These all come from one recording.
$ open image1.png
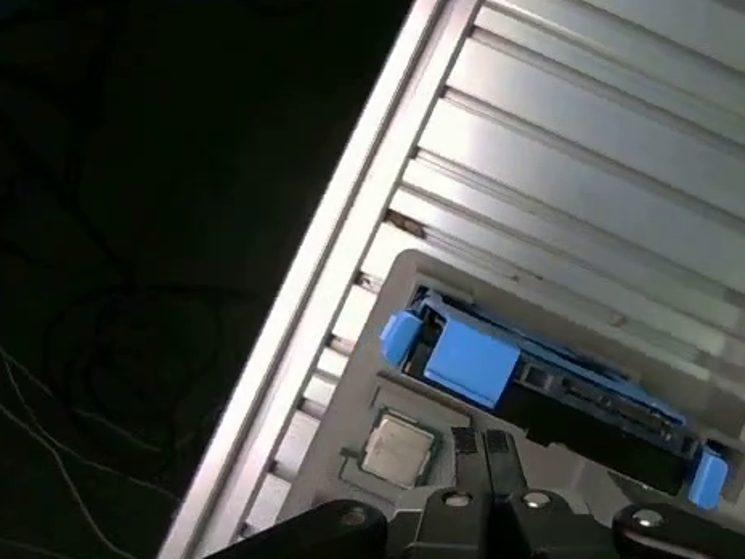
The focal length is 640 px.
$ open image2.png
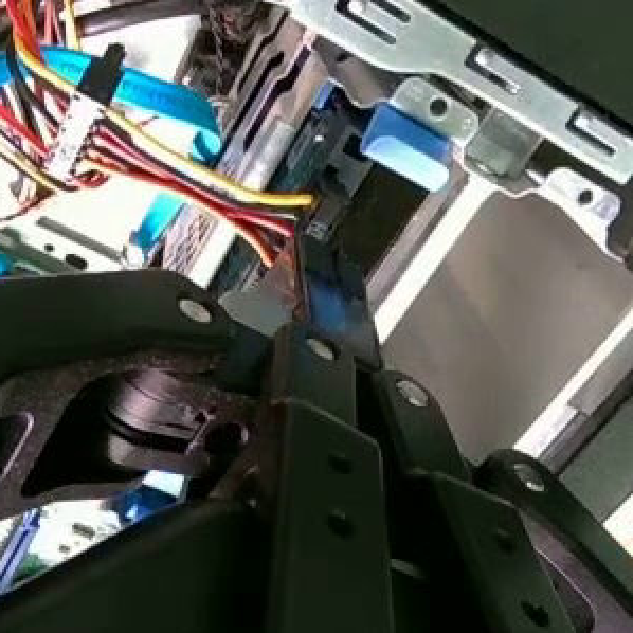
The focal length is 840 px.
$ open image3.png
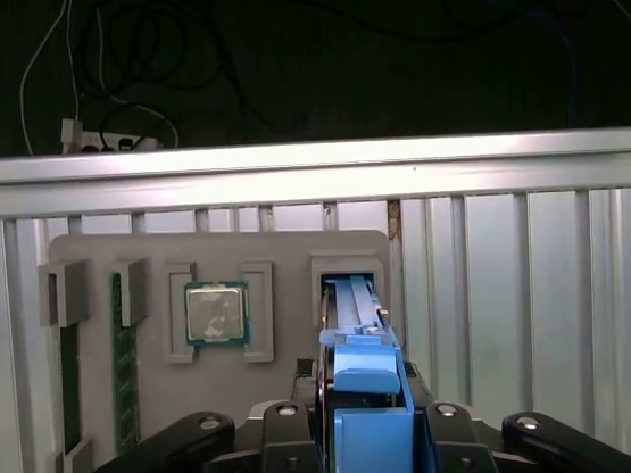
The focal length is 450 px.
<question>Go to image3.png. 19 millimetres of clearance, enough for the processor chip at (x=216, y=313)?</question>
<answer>no</answer>
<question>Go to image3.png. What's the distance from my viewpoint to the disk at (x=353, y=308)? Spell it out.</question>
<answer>one hundred seventy-nine millimetres</answer>
